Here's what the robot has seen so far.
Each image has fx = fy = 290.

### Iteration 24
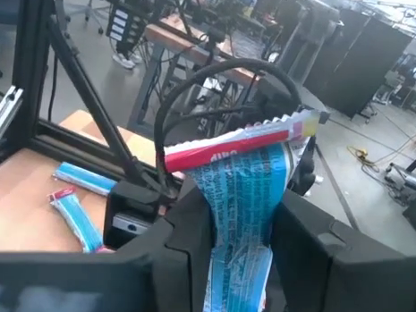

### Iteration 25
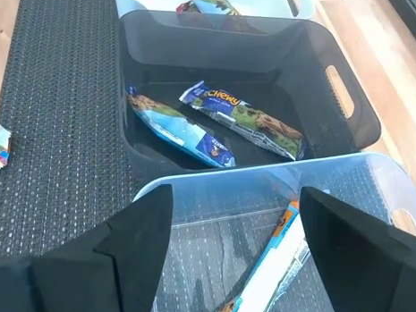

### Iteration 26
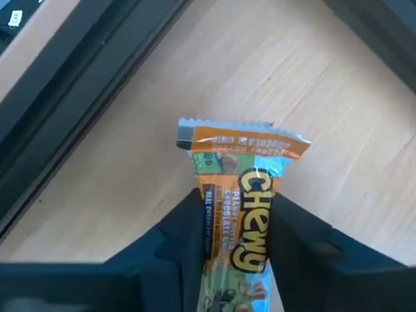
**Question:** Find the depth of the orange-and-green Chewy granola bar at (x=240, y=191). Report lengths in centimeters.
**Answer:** Seen from the camera, the orange-and-green Chewy granola bar at (x=240, y=191) lies at a depth of 8.8 cm.

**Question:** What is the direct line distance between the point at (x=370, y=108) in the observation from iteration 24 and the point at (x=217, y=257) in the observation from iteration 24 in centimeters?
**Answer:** Measured point to point, the point at (x=370, y=108) in the observation from iteration 24 and the point at (x=217, y=257) in the observation from iteration 24 are 604.9 cm apart.

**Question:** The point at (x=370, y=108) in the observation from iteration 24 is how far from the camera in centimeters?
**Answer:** The point at (x=370, y=108) in the observation from iteration 24 sits 527.0 cm from the camera.

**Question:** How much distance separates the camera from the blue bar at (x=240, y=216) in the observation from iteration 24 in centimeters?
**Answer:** In camera coordinates, the blue bar at (x=240, y=216) in the observation from iteration 24 has a depth of 9.0 cm.

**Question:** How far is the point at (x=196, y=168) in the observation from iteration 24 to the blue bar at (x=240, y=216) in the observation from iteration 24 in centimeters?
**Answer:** Straight-line distance, the point at (x=196, y=168) in the observation from iteration 24 to the blue bar at (x=240, y=216) in the observation from iteration 24: 2.1 cm.

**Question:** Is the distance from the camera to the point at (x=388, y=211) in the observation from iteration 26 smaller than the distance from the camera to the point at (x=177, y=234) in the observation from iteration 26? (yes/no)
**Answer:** no

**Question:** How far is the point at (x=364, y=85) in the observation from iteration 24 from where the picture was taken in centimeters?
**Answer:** The range from the camera to the point at (x=364, y=85) in the observation from iteration 24 is 486.6 cm.

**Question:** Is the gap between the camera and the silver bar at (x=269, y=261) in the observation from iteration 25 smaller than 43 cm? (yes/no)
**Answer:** yes

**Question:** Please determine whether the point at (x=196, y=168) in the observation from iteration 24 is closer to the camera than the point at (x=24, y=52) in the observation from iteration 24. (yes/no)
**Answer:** yes

